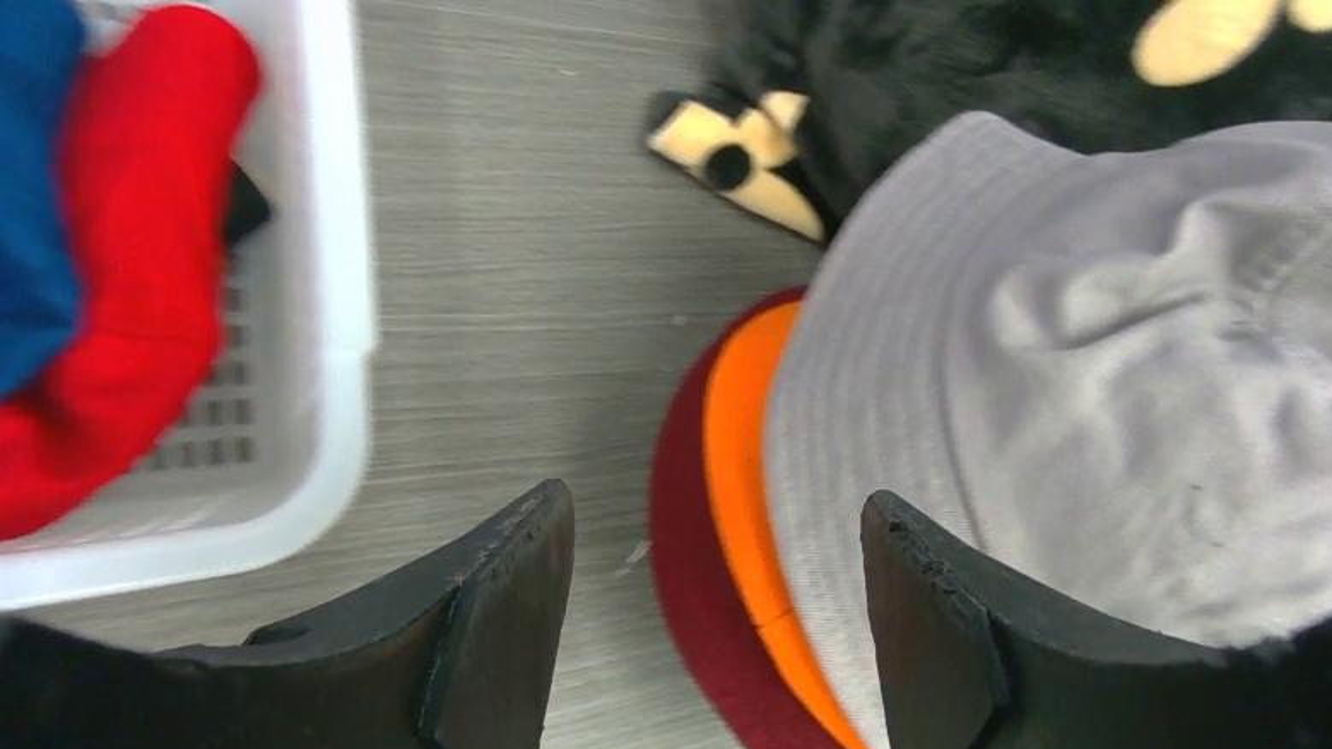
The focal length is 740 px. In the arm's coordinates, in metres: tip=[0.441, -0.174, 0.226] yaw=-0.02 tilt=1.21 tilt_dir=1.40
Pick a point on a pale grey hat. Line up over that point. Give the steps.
Pale grey hat: at (1120, 346)
Going straight down, the gripper lands at: (545, 583)
Offset right in the picture: about 0.085 m
Offset up in the picture: about 0.036 m
Picture right, in the arm's axes = (cos(yaw), sin(yaw)) = (cos(-0.02), sin(-0.02)) = (1.000, -0.020)
Picture up, in the arm's axes = (-sin(yaw), cos(yaw)) = (0.020, 1.000)
Move = offset right * picture right + offset up * picture up = 0.085 * (1.000, -0.020) + 0.036 * (0.020, 1.000) = (0.086, 0.034) m
Goal = tip + move = (0.441, -0.174) + (0.086, 0.034) = (0.527, -0.140) m
Length of the move = sqrt(0.086^2 + 0.034^2) = 0.092 m
Lined up before the move (within 0.02 m)? 0.092 >= 0.02, so no
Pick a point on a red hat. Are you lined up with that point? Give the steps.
Red hat: at (163, 98)
Going straight down, the gripper lands at: (545, 583)
Offset right in the picture: about -0.159 m
Offset up in the picture: about 0.159 m
Picture right, in the arm's axes = (cos(yaw), sin(yaw)) = (cos(-0.02), sin(-0.02)) = (1.000, -0.020)
Picture up, in the arm's axes = (-sin(yaw), cos(yaw)) = (0.020, 1.000)
Move = offset right * picture right + offset up * picture up = -0.159 * (1.000, -0.020) + 0.159 * (0.020, 1.000) = (-0.156, 0.162) m
Goal = tip + move = (0.441, -0.174) + (-0.156, 0.162) = (0.285, -0.012) m
Length of the move = sqrt((-0.156)^2 + 0.162^2) = 0.225 m
Lined up (within 0.02 m)? 0.225 >= 0.02, so no
